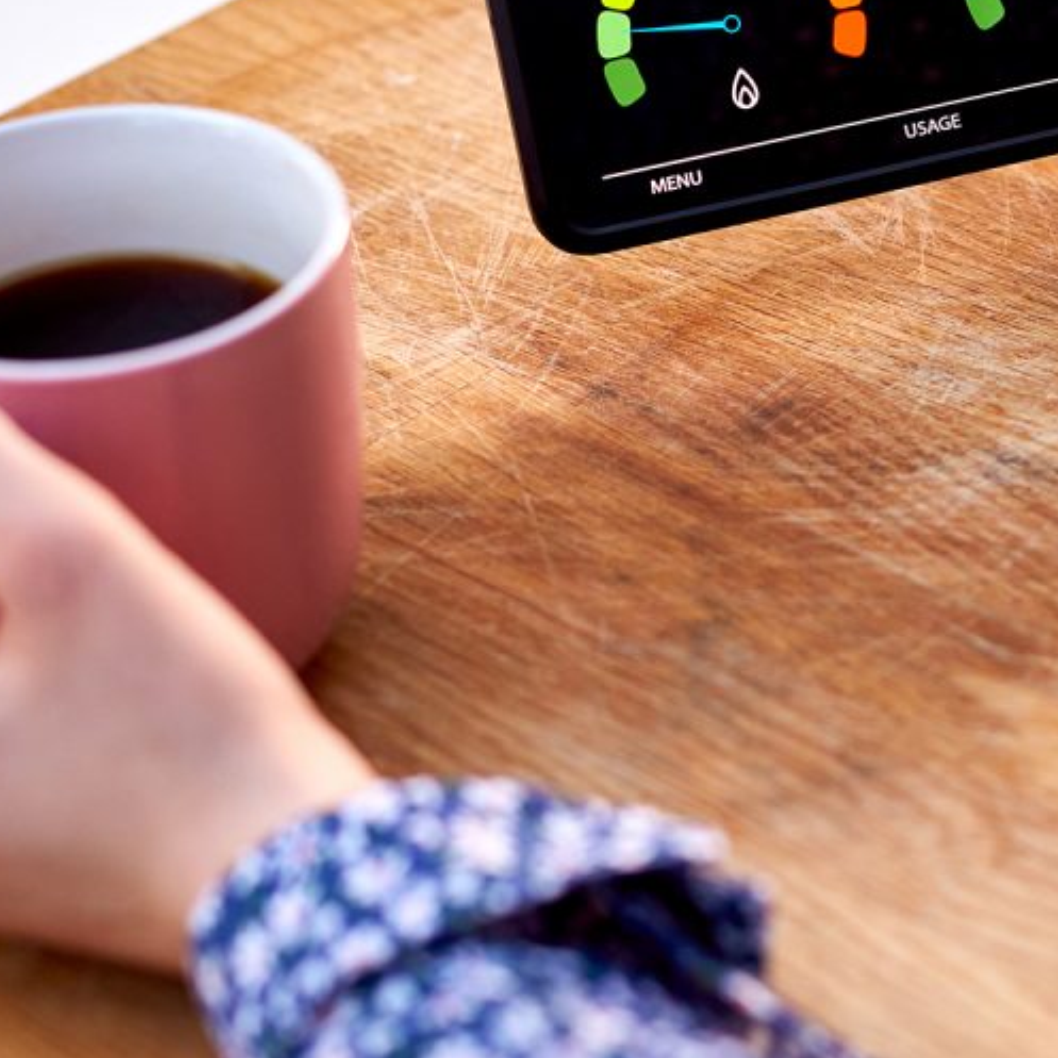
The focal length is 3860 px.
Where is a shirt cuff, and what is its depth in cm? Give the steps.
Location: (465, 895)
Edge pixels: (192, 922), (758, 895)
Size in the image = √((758 - 192)² + (922 - 895)²) = 567 px
Actual size ≈ 8.4 cm
Depth = focal length × actual size / size in the image = 3860 × 8.4 / 567 = 57.2 cm
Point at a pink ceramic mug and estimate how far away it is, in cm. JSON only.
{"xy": [154, 405], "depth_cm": 61.5}
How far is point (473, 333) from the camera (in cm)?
74.9
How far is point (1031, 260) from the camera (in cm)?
77.3
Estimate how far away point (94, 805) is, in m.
0.592
